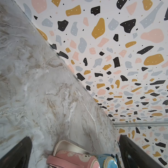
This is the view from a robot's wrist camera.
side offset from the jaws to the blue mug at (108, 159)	11.7 centimetres right.
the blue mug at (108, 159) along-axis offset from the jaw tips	13.1 centimetres.
